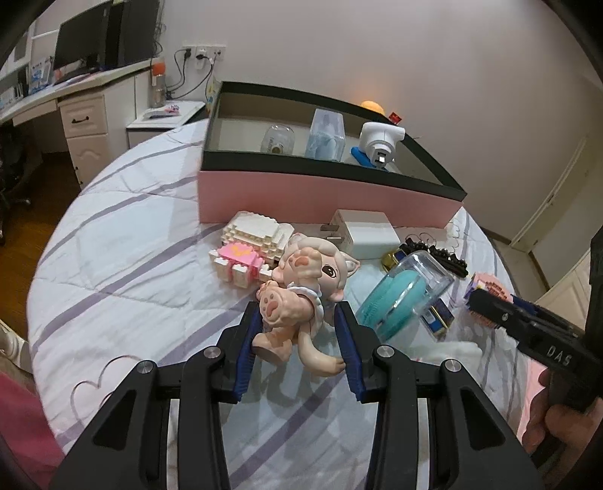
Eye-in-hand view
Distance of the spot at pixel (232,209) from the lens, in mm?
Roughly 162mm.
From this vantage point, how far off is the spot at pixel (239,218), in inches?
Roughly 5.8in.
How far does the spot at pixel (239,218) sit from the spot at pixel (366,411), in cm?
Roughly 14.3cm.
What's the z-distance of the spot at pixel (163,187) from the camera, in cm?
Roughly 17.6cm.
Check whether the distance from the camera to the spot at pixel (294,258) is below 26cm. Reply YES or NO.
YES.
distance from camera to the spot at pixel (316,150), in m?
Roughly 0.188m.
